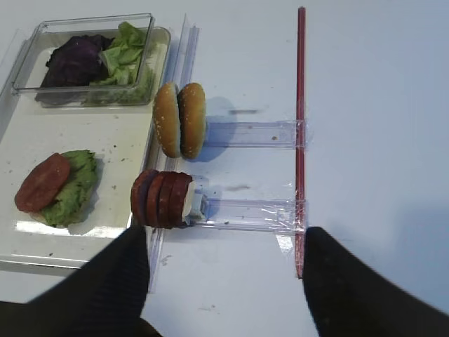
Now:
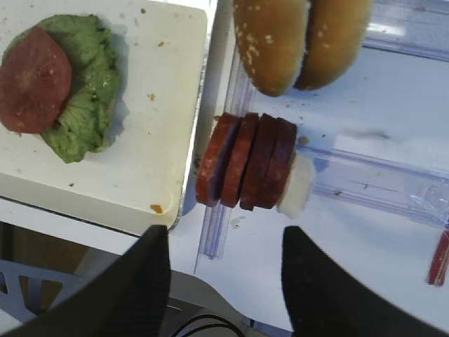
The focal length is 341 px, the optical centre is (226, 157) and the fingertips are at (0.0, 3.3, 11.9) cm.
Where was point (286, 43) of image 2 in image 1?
[169, 119]
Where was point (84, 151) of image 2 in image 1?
[67, 213]
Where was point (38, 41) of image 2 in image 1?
[55, 158]
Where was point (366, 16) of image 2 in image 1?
[203, 109]
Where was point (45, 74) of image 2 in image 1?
[54, 172]
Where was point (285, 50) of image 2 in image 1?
[170, 122]
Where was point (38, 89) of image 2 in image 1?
[47, 182]
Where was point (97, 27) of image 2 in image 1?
[88, 152]
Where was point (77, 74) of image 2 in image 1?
[72, 173]
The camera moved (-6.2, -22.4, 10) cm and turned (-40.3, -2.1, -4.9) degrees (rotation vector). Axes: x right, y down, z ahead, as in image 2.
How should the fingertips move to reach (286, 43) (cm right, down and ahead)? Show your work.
Match in image 1: (169, 119)
Lens distortion: small
With the camera's turn undone = (169, 119) rotated by (40.3, 2.1, 4.9) degrees = (178, -210)
Parallax in y = -210 − 43 = -253 px
Pixels from centre = -210 − 157 = -367 px
Depth = (focal length × move down − pixels from centre × move ahead) ÷ parallax = (341 × (-22.4) − (-367) × 10) ÷ (-253) = (-7638.4 − (-3670)) ÷ (-253) = -3968.4 ÷ (-253) = 15.7 cm
Right of the camera = (x − centre x) × depth ÷ focal length = (286 − 226) × 15.7 ÷ 341 = 2.8 cm
Down from the camera = (y − centre y) × depth ÷ focal length = (43 − 157) × 15.7 ÷ 341 = -5.2 cm
From the fingertips = (right, down, depth) − fingertips = (2.8, -5.2, 15.7) − (0.0, 3.3, 11.9) = (2.8, -8.5, 3.8) cm
Between the fingers? no
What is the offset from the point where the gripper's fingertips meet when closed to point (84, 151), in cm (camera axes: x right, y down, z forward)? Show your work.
Match in image 1: (67, 213)
Lens distortion: small
With the camera's turn undone = (67, 213) rotated by (40.3, 2.1, 4.9) degrees = (64, -63)
Parallax in y = -63 − 151 = -214 px
Pixels from centre = -63 − 157 = -220 px
Depth = (focal length × move down − pixels from centre × move ahead) ÷ parallax = (341 × (-22.4) − (-220) × 10) ÷ (-214) = (-7638.4 − (-2200)) ÷ (-214) = -5438.4 ÷ (-214) = 25.4 cm
Right of the camera = (x − centre x) × depth ÷ focal length = (84 − 226) × 25.4 ÷ 341 = -10.6 cm
Down from the camera = (y − centre y) × depth ÷ focal length = (151 − 157) × 25.4 ÷ 341 = -0.4 cm
From the fingertips = (right, down, depth) − fingertips = (-10.6, -0.4, 25.4) − (0.0, 3.3, 11.9) = (-10.6, -3.7, 13.5) cm
Between the fingers? no
